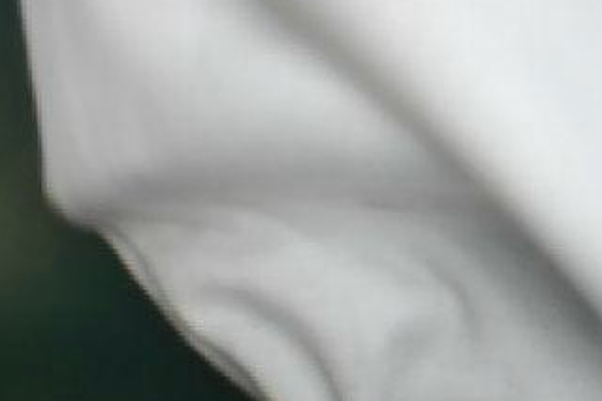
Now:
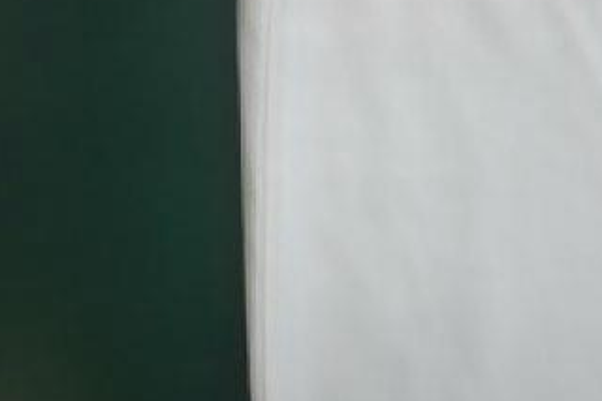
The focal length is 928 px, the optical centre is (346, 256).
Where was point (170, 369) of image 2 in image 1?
out of view
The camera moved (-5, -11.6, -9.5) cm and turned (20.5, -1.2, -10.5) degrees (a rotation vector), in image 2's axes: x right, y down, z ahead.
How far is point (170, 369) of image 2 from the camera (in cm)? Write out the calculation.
In image 1: out of view, so can't triangulate
Depth by eye ≈ 21.7 cm
